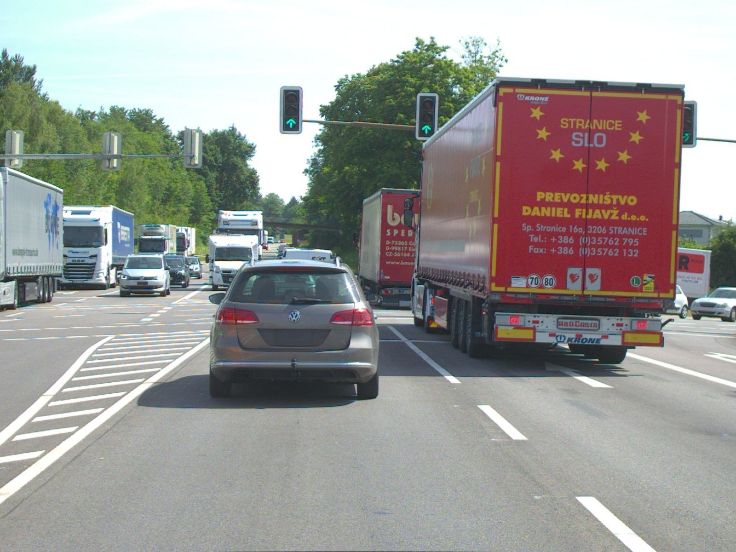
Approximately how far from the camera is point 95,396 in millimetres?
16932

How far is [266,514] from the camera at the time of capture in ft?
30.3

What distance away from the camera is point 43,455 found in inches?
466

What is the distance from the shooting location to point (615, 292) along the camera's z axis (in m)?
21.1

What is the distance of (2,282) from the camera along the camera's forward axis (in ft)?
136

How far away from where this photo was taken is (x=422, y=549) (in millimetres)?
8243

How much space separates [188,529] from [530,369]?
13557mm

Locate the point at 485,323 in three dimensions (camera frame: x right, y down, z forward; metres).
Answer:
(1.82, 0.73, 24.37)

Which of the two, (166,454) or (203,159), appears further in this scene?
(203,159)

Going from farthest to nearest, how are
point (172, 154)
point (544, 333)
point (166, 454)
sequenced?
point (172, 154), point (544, 333), point (166, 454)

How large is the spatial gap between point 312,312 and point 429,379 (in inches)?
180

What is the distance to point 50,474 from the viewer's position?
10.9 meters

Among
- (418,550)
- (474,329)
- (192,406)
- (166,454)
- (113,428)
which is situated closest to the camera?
(418,550)

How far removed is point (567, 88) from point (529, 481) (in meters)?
11.1

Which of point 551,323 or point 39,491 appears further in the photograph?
point 551,323

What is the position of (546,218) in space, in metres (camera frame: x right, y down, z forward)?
(2.38, -0.76, 21.07)

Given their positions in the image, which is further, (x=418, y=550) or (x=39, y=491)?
(x=39, y=491)

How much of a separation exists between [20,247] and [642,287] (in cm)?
2647

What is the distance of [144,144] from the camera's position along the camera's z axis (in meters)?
56.7

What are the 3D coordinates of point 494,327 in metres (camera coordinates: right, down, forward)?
(1.71, 0.70, 21.37)

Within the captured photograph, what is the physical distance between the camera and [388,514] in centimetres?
933

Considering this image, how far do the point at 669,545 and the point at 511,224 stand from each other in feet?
41.2

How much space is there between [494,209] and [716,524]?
1368cm
